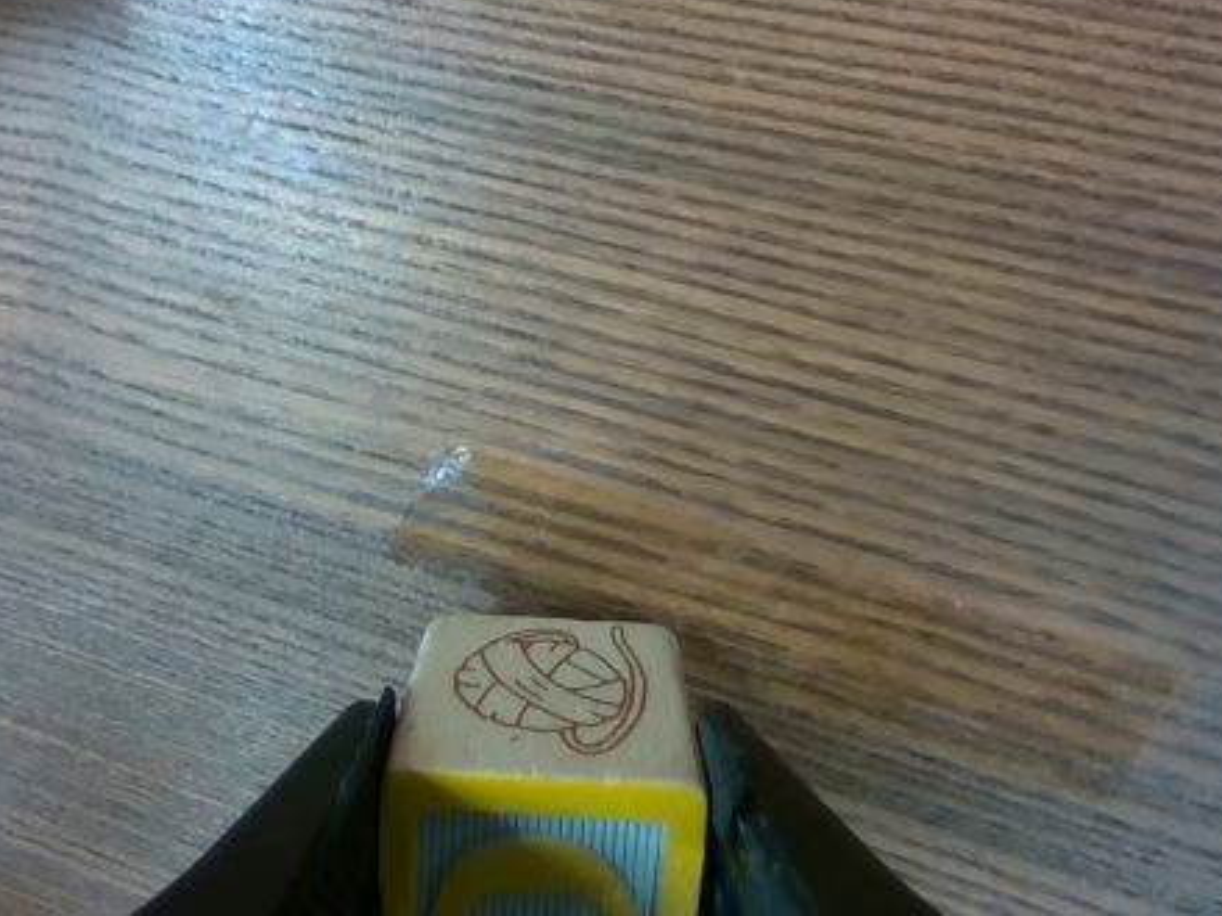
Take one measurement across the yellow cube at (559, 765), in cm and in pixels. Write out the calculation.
Actual size ~ 2.8 cm
Edges: (388, 765), (700, 765)
Size in the image = 700 - 388 = 312 px
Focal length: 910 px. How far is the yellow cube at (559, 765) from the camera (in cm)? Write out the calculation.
Distance = focal length * actual size / size in the image = 910 * 2.8 / 312 = 8.2 cm
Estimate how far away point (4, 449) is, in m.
0.129
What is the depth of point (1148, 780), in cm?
10.2
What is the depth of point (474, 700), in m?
0.089
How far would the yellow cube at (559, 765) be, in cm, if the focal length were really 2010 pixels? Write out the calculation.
Distance = focal length * actual size / size in the image = 2010 * 2.8 / 312 = 18.0 cm
